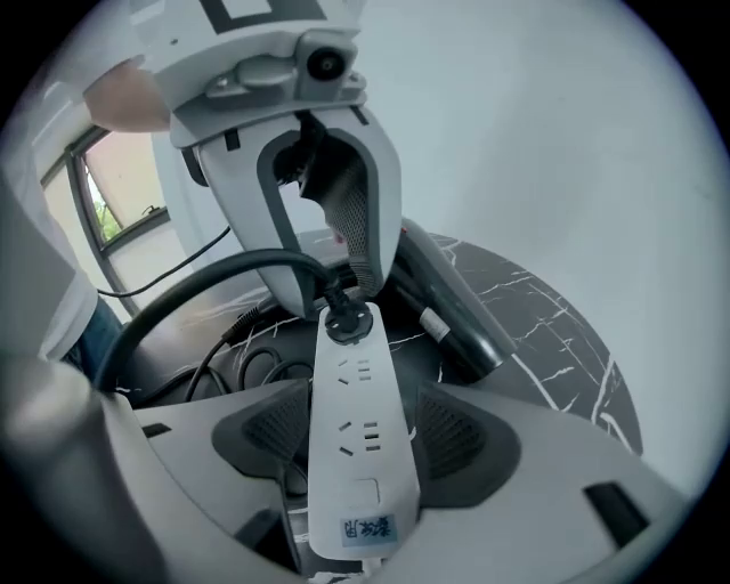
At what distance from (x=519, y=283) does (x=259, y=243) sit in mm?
352

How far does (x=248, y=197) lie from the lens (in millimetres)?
60

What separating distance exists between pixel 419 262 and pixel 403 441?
12.8 cm

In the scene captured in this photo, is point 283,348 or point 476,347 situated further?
point 283,348

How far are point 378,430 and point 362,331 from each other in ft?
0.187

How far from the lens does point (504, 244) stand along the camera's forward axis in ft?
1.092

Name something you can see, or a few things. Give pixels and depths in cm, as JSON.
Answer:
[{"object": "power strip", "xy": [348, 387], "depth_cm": 8.4}]

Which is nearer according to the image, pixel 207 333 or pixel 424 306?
pixel 424 306

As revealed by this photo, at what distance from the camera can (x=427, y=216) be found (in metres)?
0.517

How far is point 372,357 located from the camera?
0.095 metres

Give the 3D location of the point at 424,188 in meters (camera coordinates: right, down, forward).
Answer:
(0.194, -0.330, 0.486)

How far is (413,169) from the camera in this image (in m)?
0.494

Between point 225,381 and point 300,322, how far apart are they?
3.88 inches

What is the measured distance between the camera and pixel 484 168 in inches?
12.09

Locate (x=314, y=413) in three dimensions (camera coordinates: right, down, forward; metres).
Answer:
(-0.026, 0.063, 0.076)

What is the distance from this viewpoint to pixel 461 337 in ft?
0.374

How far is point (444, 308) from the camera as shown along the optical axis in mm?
126

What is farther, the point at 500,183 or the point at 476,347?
the point at 500,183
